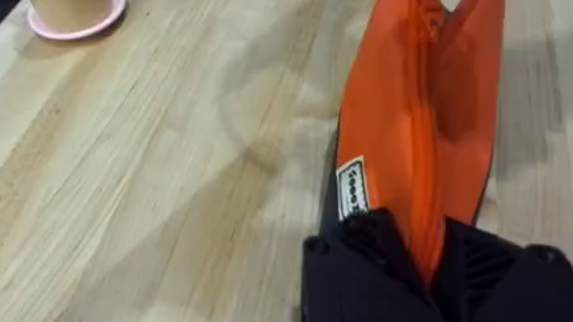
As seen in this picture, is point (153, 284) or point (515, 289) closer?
point (515, 289)

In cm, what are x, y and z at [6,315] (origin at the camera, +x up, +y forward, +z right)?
(-8.4, 24.4, -15.3)

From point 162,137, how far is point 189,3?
0.490ft

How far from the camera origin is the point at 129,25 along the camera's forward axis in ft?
1.270

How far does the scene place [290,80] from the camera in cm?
33.8

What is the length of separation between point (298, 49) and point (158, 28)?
0.393ft

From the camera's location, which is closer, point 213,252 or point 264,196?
point 213,252

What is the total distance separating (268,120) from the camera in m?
0.317

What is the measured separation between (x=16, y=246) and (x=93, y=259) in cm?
5.0

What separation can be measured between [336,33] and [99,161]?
0.204m

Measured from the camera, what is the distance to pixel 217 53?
1.183 feet

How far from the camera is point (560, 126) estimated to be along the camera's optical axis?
30.0 cm

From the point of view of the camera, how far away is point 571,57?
33.8 centimetres

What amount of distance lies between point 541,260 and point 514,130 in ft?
0.641

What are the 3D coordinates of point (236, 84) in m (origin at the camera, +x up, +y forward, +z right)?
(0.057, 0.339, -0.037)

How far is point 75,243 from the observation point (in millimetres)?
268

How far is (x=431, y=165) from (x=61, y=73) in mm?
306

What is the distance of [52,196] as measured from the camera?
289 mm

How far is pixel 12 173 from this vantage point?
30.1 centimetres

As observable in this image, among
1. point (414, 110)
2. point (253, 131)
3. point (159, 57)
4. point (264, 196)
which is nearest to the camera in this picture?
point (414, 110)

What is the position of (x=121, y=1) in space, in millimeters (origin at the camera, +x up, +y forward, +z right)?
(134, 389, -139)

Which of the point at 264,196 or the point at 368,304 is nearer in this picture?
the point at 368,304

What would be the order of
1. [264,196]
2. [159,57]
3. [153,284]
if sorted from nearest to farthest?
[153,284]
[264,196]
[159,57]
